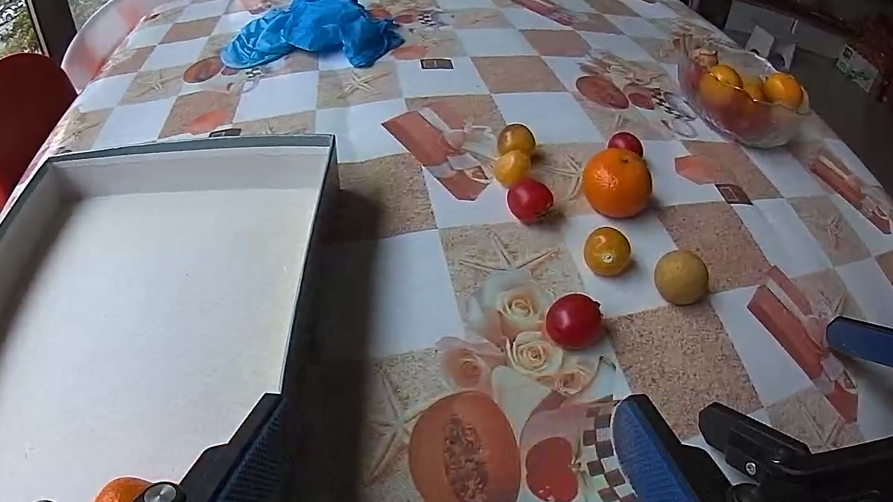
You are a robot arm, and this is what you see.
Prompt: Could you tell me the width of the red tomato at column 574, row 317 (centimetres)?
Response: Just about 2.5 cm.

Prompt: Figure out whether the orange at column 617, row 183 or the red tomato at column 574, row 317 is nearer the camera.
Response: The red tomato, it seems.

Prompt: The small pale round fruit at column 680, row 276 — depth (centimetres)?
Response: 20.2 cm.

